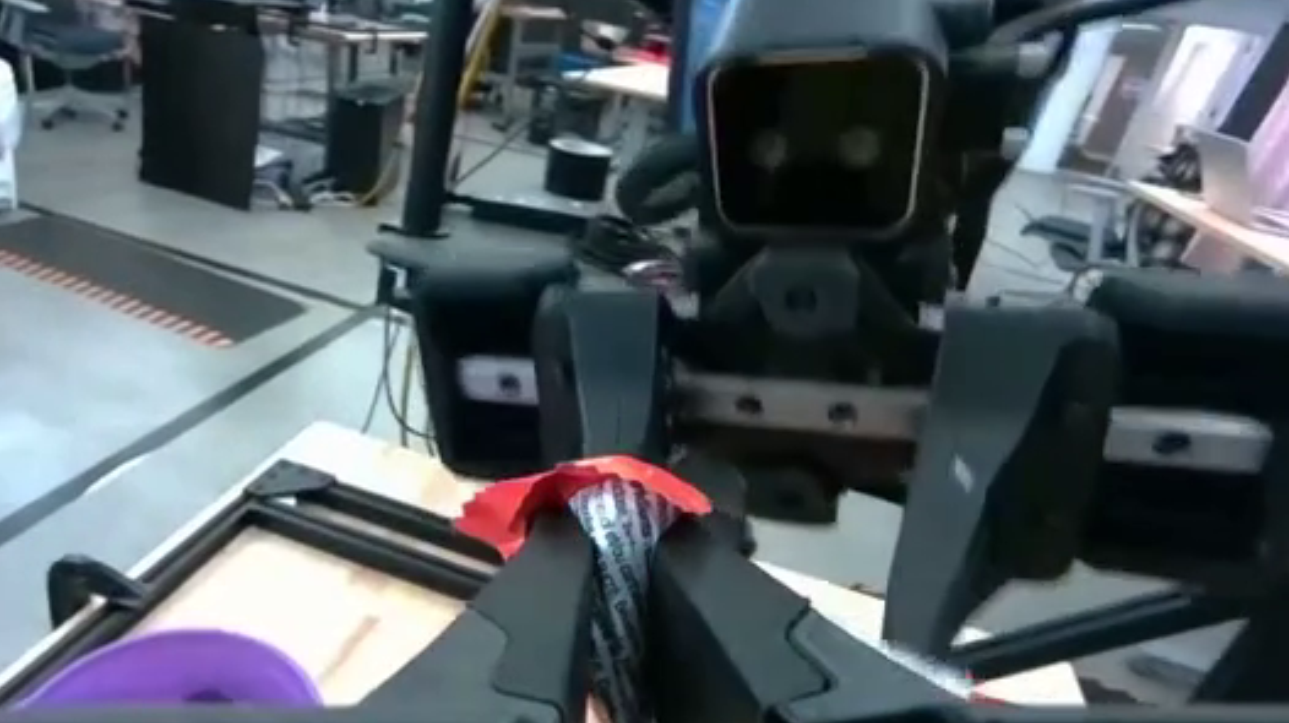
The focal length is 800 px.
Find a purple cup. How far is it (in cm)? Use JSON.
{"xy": [172, 665], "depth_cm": 44.2}
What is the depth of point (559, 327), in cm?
17.3
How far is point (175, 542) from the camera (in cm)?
64.4
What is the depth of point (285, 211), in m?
4.26
